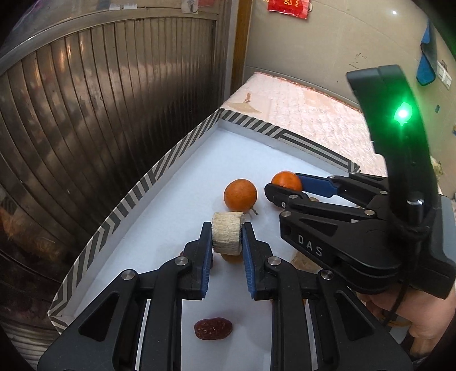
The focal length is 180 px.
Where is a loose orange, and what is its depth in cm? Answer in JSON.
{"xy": [240, 193], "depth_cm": 15.5}
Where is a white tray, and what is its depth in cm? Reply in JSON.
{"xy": [182, 148], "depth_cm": 19.2}
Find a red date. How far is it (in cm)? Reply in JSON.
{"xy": [213, 329], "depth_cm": 9.5}
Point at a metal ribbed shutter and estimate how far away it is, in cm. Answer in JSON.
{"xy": [85, 114], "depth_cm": 17.8}
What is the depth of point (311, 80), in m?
0.59
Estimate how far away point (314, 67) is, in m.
0.54
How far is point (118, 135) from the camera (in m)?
0.27
